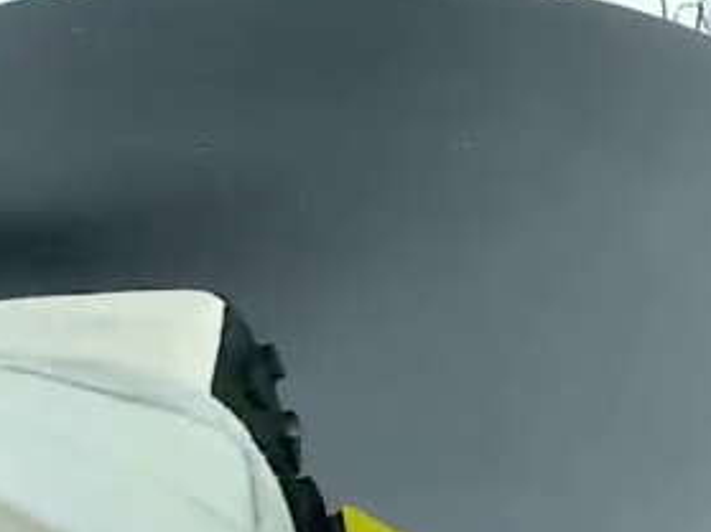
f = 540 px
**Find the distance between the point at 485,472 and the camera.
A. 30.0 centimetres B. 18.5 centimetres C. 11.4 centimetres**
A. 30.0 centimetres

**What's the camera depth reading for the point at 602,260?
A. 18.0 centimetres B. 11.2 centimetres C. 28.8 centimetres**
C. 28.8 centimetres

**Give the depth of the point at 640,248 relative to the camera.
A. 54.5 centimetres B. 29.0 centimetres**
B. 29.0 centimetres

